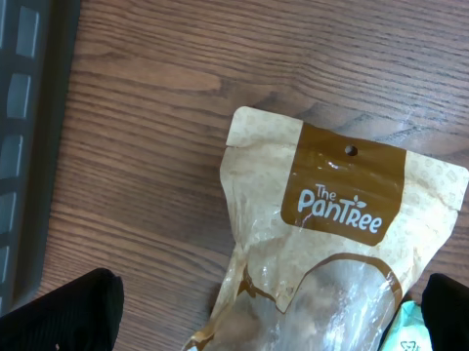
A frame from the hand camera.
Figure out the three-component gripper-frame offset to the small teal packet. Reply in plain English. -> Should be 9.0cm right, 11.1cm down and 6.5cm forward.
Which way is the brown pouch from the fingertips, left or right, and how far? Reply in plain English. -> 4.4cm right or so.
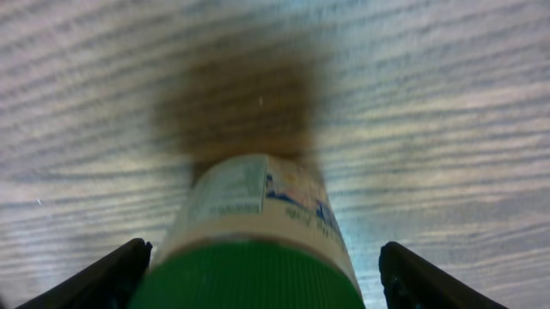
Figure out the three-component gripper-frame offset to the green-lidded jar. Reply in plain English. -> Should be 0.5cm left, 1.8cm up and 1.8cm back.
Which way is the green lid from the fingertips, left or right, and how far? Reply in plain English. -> 0.4cm left or so.
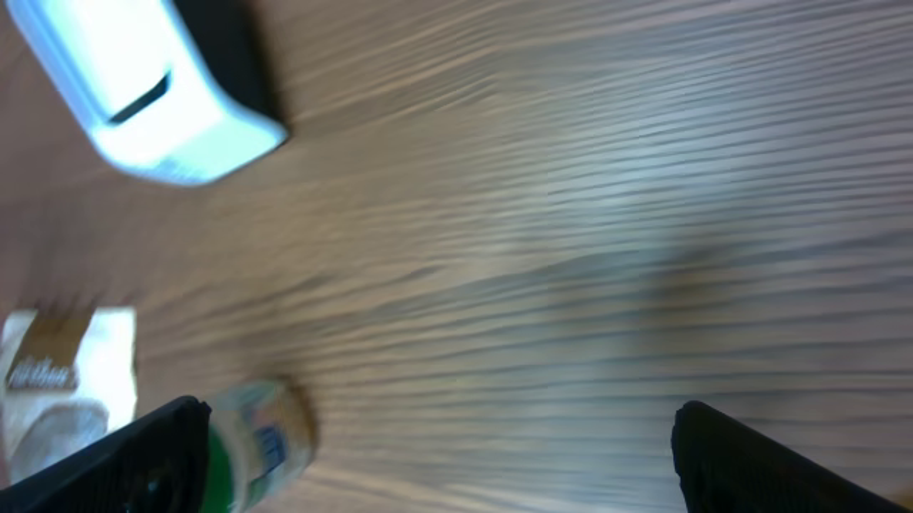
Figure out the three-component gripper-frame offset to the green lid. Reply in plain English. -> Should be 11.3cm left, 12.4cm down and 8.3cm forward.
